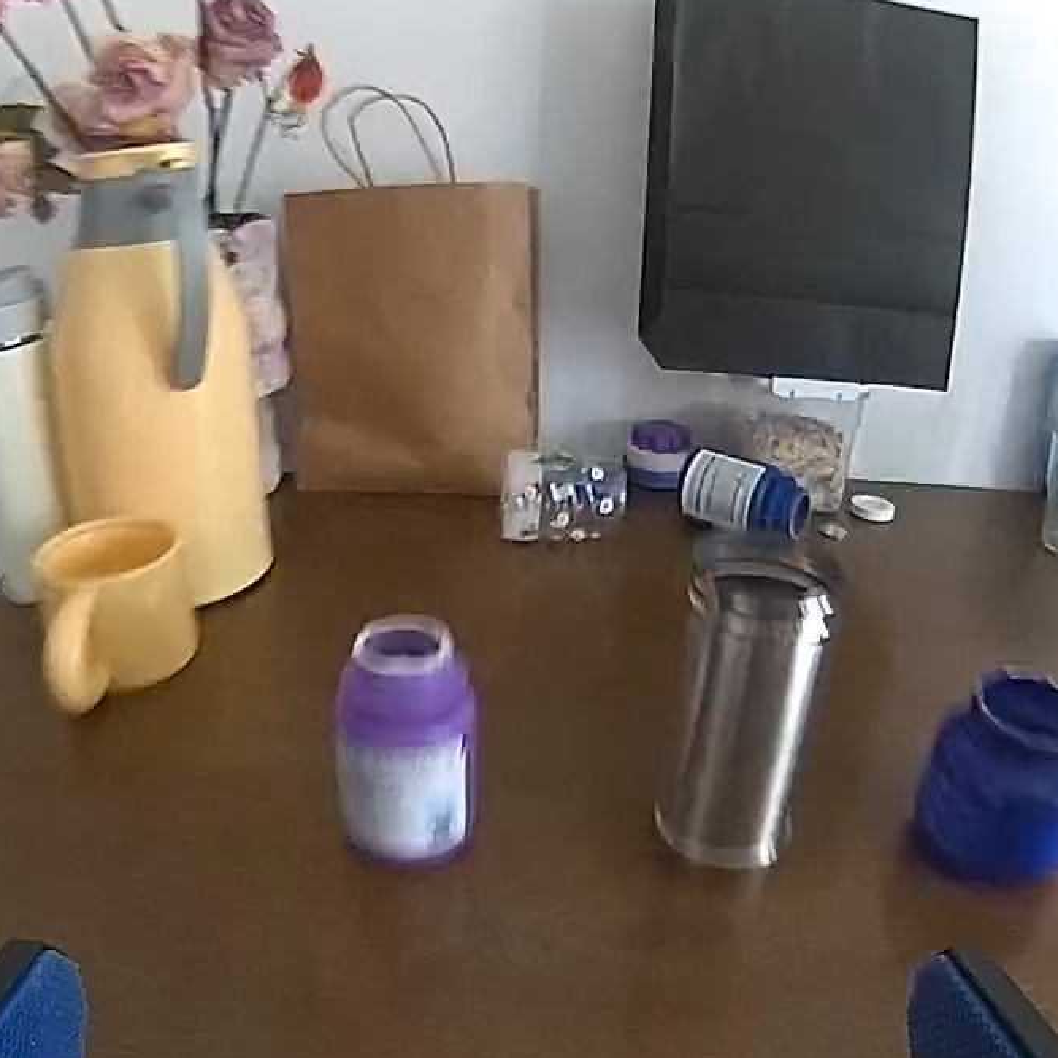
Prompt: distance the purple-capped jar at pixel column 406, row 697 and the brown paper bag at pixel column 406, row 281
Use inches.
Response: Estimated: 18.9 in.

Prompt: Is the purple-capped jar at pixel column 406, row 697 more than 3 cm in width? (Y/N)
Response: Y

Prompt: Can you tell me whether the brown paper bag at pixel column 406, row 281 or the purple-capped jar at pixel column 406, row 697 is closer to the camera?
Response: The purple-capped jar is closer.

